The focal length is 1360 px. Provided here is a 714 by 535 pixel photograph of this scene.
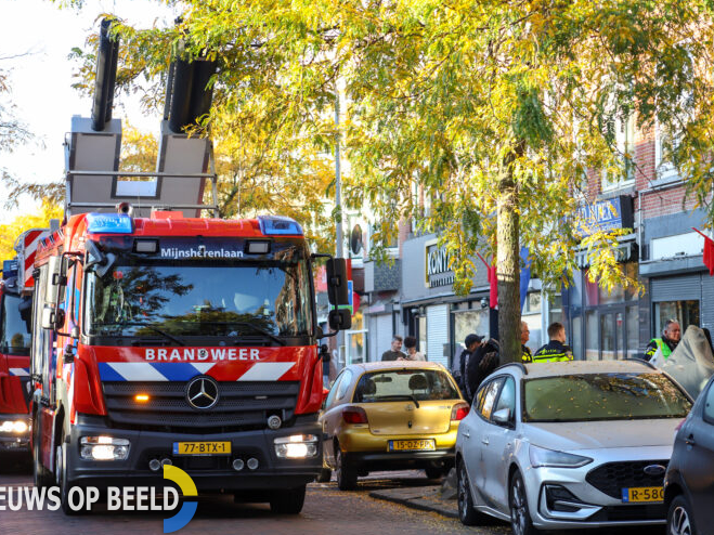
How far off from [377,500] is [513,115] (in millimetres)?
4768

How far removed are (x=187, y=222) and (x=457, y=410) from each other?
464 centimetres

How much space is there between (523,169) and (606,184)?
12.6 metres

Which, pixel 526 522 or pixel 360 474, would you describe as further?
pixel 360 474

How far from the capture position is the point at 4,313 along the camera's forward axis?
19933 millimetres

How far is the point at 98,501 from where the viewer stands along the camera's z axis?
13471mm

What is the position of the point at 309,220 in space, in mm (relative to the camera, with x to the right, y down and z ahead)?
(-1217, -1203, 34619)

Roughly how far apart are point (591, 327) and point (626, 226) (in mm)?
3267

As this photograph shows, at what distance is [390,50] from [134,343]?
4.64 meters

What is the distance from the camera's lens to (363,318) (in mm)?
47156

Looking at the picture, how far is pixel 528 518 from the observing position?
1041 centimetres

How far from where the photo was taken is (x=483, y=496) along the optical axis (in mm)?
11833

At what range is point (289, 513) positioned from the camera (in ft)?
44.4

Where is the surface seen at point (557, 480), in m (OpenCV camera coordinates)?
(1.49, 1.58, 10.09)

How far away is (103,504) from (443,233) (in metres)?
5.78

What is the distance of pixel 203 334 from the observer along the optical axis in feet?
41.1

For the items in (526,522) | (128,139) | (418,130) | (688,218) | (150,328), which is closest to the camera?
(526,522)

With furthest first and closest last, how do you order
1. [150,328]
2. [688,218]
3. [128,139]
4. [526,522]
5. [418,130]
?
1. [128,139]
2. [688,218]
3. [418,130]
4. [150,328]
5. [526,522]

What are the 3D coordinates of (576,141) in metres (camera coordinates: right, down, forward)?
(2.58, -1.48, 15.95)

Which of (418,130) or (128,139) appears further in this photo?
(128,139)

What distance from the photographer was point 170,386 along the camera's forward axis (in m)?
12.3

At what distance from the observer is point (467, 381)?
17.1 metres

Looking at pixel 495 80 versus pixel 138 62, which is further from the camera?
pixel 138 62
